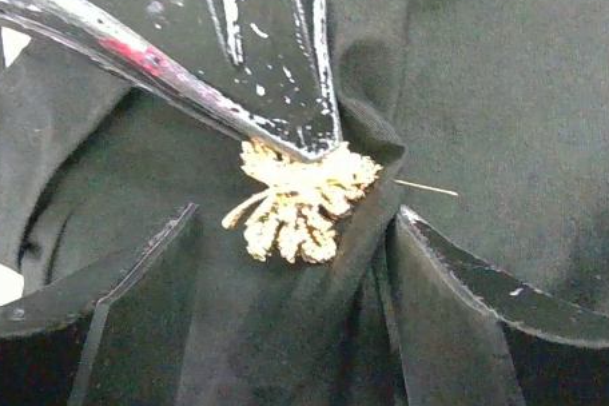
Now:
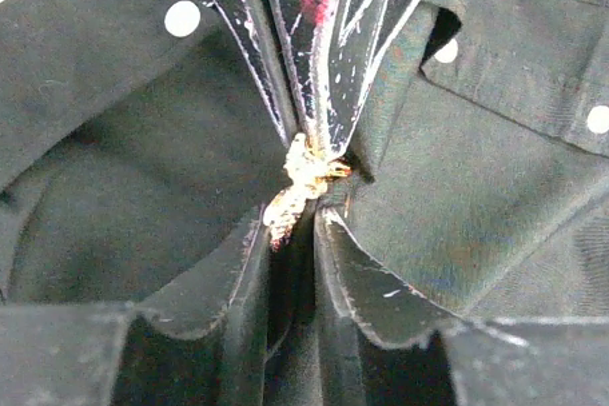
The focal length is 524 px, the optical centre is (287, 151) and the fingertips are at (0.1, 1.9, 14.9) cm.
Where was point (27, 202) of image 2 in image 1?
[46, 248]
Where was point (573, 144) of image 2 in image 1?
out of view
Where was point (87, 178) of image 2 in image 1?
[99, 214]
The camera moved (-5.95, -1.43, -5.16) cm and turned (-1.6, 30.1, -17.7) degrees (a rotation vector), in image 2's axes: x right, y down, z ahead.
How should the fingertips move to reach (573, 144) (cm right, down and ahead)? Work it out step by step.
Match in image 1: out of view, so can't triangulate
Depth ≈ 23.0 cm
Right of the camera = (x − centre x) × depth / focal length = (573 − 287) × 23.0 / 524 = 12.6 cm
Down from the camera = (y − centre y) × depth / focal length = (144 − 151) × 23.0 / 524 = -0.3 cm
From the fingertips = (right, down, depth) − fingertips = (12.6, -0.3, 23.0) − (0.1, 1.9, 14.9) = (12.5, -2.2, 8.1) cm
Between the fingers? no
